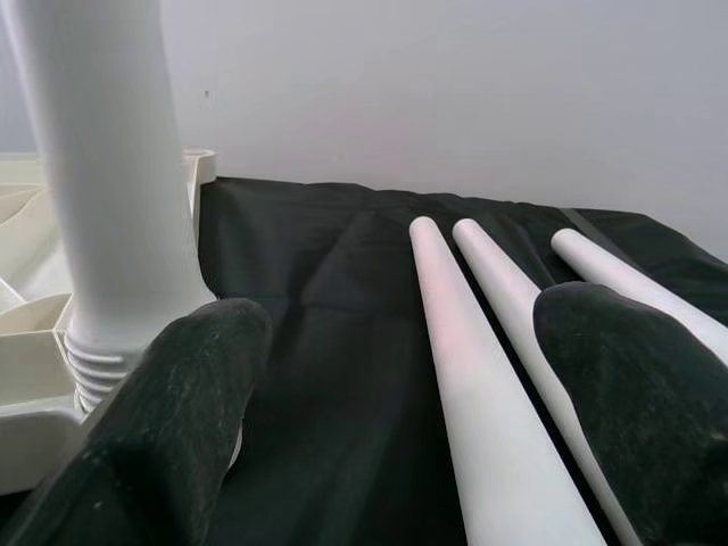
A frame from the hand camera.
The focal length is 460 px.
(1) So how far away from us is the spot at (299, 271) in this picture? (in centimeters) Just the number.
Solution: 35.1
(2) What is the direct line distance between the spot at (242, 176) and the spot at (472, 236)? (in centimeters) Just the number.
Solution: 38.1
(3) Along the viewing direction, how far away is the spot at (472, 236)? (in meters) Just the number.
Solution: 0.376
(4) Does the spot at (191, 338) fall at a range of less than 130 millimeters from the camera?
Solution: yep
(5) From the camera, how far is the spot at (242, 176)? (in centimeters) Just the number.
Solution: 63.8
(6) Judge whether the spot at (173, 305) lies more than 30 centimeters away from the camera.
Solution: nope
